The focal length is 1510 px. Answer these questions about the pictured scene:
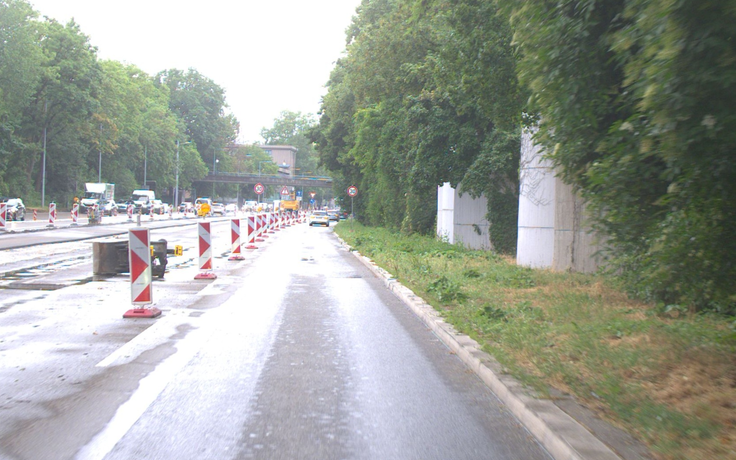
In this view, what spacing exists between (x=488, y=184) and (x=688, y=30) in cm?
3697

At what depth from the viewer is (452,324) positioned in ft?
60.4

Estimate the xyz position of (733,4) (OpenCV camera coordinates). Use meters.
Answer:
(1.90, -1.16, 7.88)

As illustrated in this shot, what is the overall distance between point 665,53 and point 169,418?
4.64 metres

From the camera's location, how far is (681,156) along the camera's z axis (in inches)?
338

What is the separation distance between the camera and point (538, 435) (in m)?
10.2

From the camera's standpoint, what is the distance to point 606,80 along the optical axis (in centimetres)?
1146

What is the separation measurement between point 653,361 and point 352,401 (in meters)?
2.57

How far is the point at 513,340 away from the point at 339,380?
283 cm

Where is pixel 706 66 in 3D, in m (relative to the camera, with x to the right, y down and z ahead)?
(1.86, -0.89, 8.30)

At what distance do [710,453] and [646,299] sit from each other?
1510 centimetres

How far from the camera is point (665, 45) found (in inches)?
339

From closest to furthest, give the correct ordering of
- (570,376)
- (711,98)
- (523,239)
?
(711,98), (570,376), (523,239)

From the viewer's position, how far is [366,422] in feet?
35.4

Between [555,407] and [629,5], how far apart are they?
9.36ft

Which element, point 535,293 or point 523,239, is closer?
point 535,293

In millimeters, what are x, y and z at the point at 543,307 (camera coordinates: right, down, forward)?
(2426, 1064, 20930)

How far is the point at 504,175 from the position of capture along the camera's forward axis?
148 ft

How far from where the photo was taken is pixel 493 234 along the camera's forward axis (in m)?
50.9

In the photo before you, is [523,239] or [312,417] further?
[523,239]

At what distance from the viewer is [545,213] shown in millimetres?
38622

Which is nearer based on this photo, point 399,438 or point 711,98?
point 711,98

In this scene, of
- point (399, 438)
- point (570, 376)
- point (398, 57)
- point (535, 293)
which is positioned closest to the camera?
point (399, 438)
